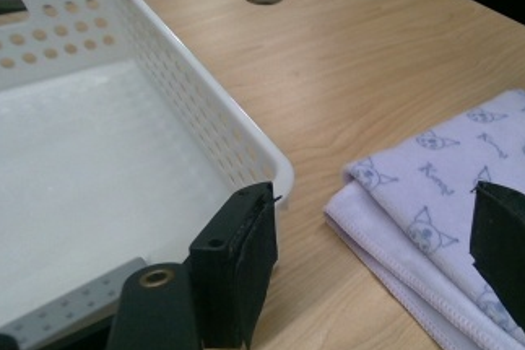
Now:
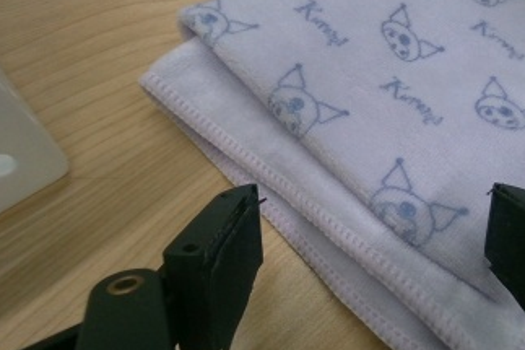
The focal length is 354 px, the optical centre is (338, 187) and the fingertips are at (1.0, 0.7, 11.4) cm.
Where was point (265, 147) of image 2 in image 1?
[403, 257]
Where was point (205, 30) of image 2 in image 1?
[366, 180]
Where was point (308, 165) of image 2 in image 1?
[433, 271]
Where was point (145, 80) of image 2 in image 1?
[328, 208]
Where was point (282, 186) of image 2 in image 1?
[415, 284]
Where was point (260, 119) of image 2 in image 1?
[399, 238]
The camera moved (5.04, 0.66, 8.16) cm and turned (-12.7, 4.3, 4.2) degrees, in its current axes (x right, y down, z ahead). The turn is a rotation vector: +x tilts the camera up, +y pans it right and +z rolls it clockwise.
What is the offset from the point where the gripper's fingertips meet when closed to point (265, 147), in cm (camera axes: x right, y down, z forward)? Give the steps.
In image 1: (403, 257)
Lens distortion: small
Corrected for the turn = (403, 257) rotated by (12.7, -4.3, -4.2) degrees = (377, 174)
Disparity in x = 377 - 265 = 112 px
Pixels from centre = 377 - 338 = 39 px
Depth = (focal length · move right - pixels from centre · move ahead) / disparity = (354 · 5.04 - 39 · 8.16) / 112 = (1784.16 - 318.24) / 112 = 1465.92 / 112 = 13.1 cm
Right of the camera = (x - centre x) · depth / focal length = (265 - 338) · 13.1 / 354 = -2.7 cm
Down from the camera = (y - centre y) · depth / focal length = (147 - 187) · 13.1 / 354 = -1.5 cm
From the fingertips = (right, down, depth) - fingertips = (-2.7, -1.5, 13.1) - (1.0, 0.7, 11.4) = (-3.7, -2.2, 1.7) cm
Is that point where the fingertips would close? no
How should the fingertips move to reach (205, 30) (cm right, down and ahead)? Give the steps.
In image 1: (366, 180)
Lens distortion: small
Corrected for the turn = (366, 180) rotated by (12.7, -4.3, -4.2) degrees = (336, 99)
Disparity in x = 336 - 205 = 131 px
Pixels from centre = 336 - 338 = -2 px
Depth = (focal length · move right - pixels from centre · move ahead) / disparity = (354 · 5.04 - (-2) · 8.16) / 131 = (1784.16 - (-16.32)) / 131 = 1800.48 / 131 = 13.7 cm
Right of the camera = (x - centre x) · depth / focal length = (205 - 338) · 13.7 / 354 = -5.1 cm
Down from the camera = (y - centre y) · depth / focal length = (30 - 187) · 13.7 / 354 = -6.1 cm
From the fingertips = (right, down, depth) - fingertips = (-5.1, -6.1, 13.7) - (1.0, 0.7, 11.4) = (-6.1, -6.8, 2.3) cm
Is that point where the fingertips would close? no
